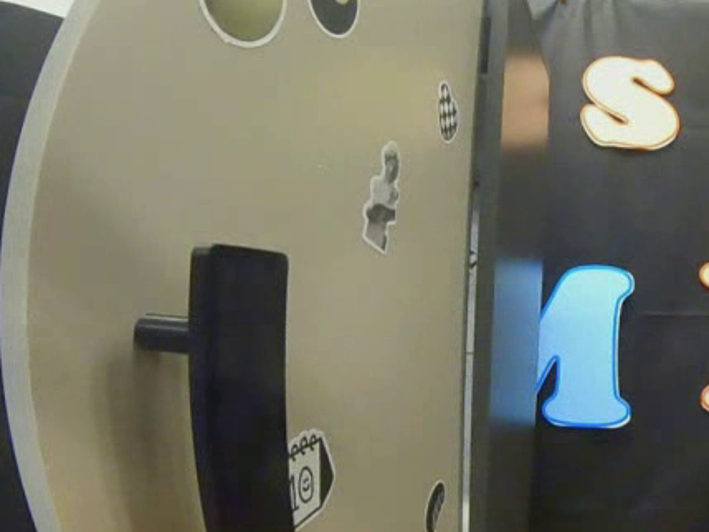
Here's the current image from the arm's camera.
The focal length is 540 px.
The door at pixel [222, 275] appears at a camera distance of 14.1 centimeters.
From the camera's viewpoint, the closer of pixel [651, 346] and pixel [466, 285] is pixel [466, 285].
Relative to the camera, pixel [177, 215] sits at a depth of 16.7 centimeters.
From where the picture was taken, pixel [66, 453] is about 12.4 centimeters away.
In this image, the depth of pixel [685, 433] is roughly 67.7 centimeters.
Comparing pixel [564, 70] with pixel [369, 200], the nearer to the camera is pixel [369, 200].
